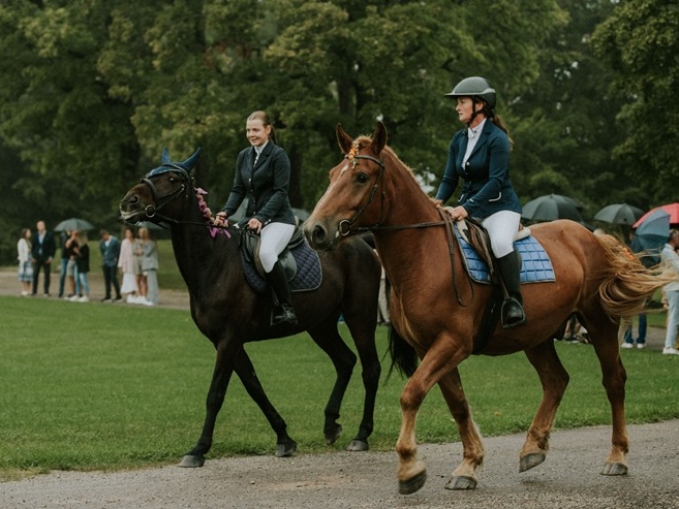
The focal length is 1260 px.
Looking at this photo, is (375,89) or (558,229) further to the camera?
(375,89)

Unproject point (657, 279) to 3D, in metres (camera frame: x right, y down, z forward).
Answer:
(2.73, 0.21, 10.73)

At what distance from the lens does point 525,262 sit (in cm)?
1005

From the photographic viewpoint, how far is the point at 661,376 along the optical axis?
60.5 ft

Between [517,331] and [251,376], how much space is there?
2.96 meters

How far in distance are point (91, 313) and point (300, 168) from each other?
1134cm

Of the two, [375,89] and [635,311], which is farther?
[375,89]

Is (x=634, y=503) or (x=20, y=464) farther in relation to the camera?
(x=20, y=464)

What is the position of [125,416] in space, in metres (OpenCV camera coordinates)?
(-2.45, 1.86, 14.39)

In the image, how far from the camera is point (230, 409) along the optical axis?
1508cm

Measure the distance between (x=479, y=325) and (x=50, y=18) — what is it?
34596 millimetres

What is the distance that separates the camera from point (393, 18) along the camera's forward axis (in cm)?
3795

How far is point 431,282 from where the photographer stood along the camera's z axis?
927 centimetres

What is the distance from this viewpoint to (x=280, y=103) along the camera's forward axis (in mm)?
38462

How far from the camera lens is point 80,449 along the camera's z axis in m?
11.5

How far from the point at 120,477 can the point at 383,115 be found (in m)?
30.6

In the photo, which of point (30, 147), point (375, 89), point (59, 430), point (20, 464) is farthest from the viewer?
point (30, 147)

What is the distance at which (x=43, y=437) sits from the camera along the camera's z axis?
12.6 m

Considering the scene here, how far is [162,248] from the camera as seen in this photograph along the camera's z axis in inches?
2588

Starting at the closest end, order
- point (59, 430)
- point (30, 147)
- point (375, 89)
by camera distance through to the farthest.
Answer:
point (59, 430) → point (375, 89) → point (30, 147)

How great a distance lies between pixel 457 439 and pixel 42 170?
129 feet

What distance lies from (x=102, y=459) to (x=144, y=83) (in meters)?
32.7

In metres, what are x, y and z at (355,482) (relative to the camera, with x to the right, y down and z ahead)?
(0.12, 1.75, 9.63)
